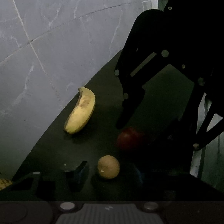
the round tan fruit at [108, 166], width
A: 13 mm B: 3 mm C: 25 mm D: 6 mm
=> C
Compared to 60 mm, is the red apple at [130, 140] wider?
A: Yes B: No
=> B
width check, the yellow banana at [80, 111] vs 60 mm: is it wider
A: Yes B: No
=> B
In this image, which is closer: the round tan fruit at [108, 166] or the yellow banana at [80, 111]?
A: the yellow banana B: the round tan fruit
=> B
